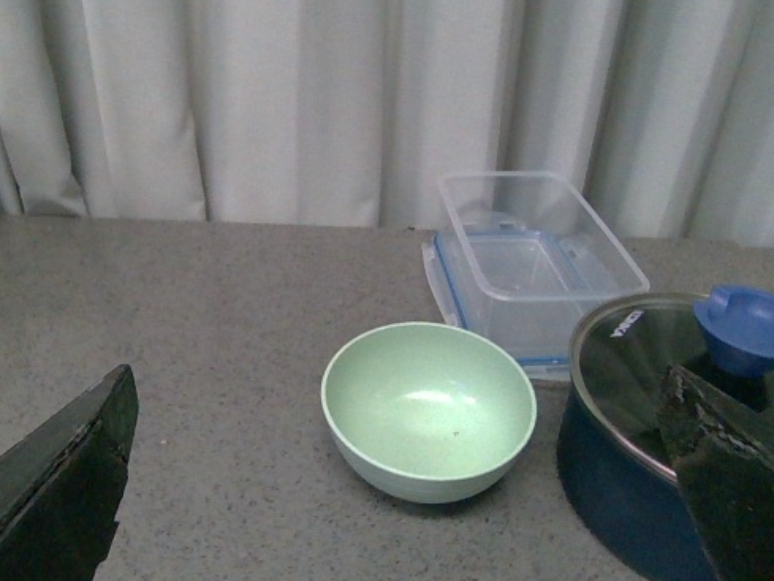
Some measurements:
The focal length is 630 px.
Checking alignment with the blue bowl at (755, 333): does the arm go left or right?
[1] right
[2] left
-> [1] right
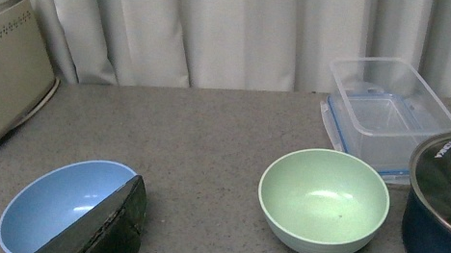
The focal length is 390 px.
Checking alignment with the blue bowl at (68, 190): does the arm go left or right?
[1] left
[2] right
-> [1] left
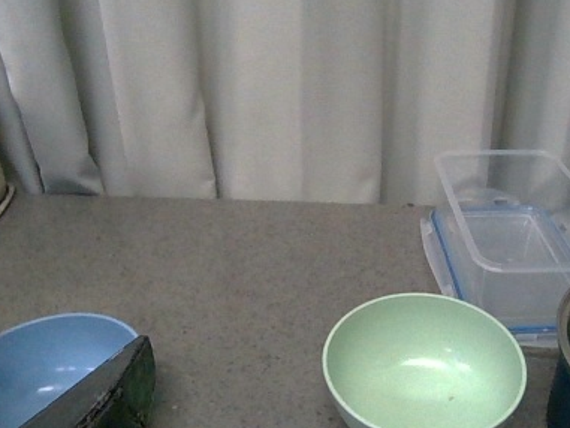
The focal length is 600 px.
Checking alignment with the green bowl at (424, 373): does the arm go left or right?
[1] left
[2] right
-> [2] right
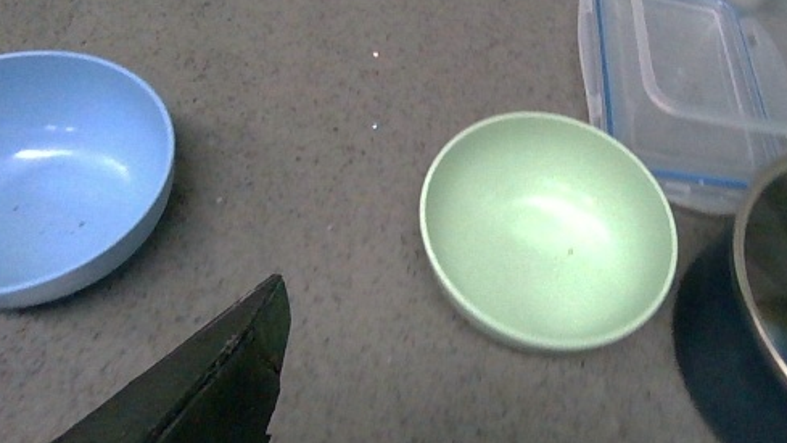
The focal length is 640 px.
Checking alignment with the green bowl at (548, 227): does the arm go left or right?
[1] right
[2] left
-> [1] right
